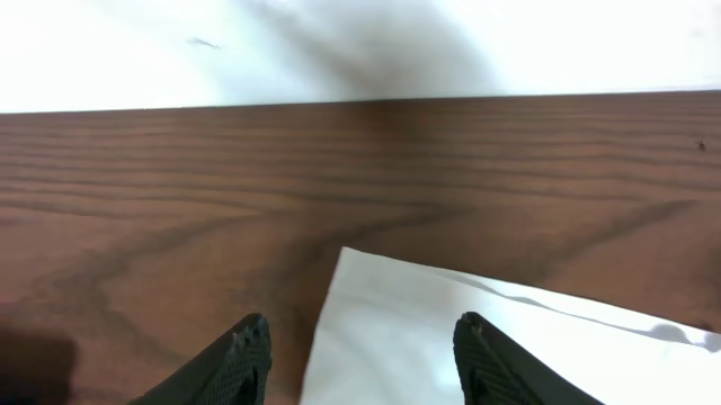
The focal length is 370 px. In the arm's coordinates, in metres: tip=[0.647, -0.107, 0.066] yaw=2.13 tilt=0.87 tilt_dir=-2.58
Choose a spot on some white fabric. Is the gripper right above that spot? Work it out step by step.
White fabric: at (381, 361)
Where the gripper would land: (360, 343)
Offset right in the image ≈ 0.009 m
Offset up in the image ≈ -0.007 m
Image right, in the arm's axes = (cos(yaw), sin(yaw)) = (cos(2.13), sin(2.13)) = (-0.531, 0.848)
Image up, in the arm's axes = (-sin(yaw), cos(yaw)) = (-0.848, -0.531)
Move = offset right × image right + offset up × image up = 0.009 × (-0.531, 0.848) + (-0.007) × (-0.848, -0.531) = (0.001, 0.011) m
Target = tip + move = (0.647, -0.107) + (0.001, 0.011) = (0.648, -0.096) m
Distance to move = √(0.001² + 0.011²) = 0.011 m
Lined up (within 0.02 m)? 0.011 < 0.02, so yes
